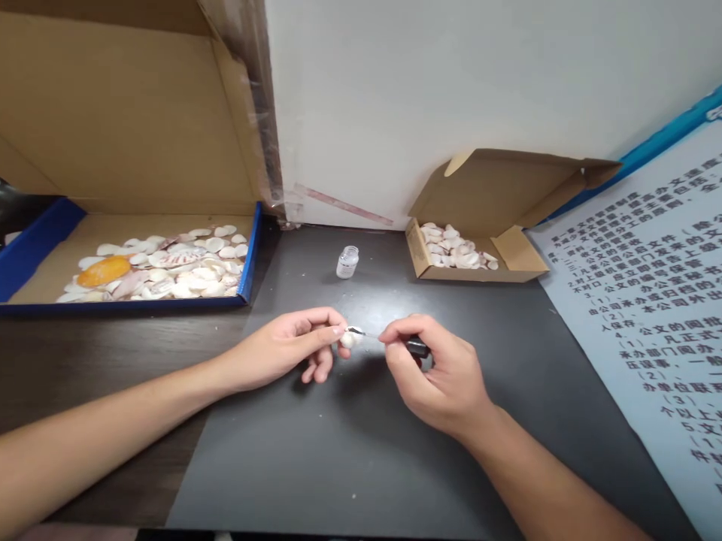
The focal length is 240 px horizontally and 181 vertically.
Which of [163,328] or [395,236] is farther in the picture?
[395,236]

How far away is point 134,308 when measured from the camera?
0.838ft

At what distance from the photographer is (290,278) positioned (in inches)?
12.28

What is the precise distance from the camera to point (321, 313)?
0.734ft

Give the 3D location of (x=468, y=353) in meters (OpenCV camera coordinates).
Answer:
(0.075, 0.078, 0.173)

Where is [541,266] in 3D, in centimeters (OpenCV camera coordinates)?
(25.4, -0.8, 35.5)

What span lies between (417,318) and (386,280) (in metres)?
0.17

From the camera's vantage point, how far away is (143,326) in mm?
244

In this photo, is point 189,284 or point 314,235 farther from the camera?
point 314,235

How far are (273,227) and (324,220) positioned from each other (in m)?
0.08

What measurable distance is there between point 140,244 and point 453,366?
403 mm

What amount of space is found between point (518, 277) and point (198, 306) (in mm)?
442

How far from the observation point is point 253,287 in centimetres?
29.6

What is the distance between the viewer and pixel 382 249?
1.233 ft

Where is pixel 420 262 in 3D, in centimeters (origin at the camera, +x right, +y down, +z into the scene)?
(8.3, -1.6, 33.8)

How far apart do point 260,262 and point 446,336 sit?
0.26m

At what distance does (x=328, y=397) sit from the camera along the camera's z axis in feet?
0.76

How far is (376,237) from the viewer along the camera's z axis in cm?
39.1

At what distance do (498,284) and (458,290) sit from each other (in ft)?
0.23

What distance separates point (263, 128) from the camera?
23.9cm

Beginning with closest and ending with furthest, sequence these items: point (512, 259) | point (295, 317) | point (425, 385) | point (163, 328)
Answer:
point (425, 385) → point (295, 317) → point (163, 328) → point (512, 259)

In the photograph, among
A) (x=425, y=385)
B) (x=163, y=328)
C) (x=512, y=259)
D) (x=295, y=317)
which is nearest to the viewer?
(x=425, y=385)

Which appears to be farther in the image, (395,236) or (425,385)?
(395,236)
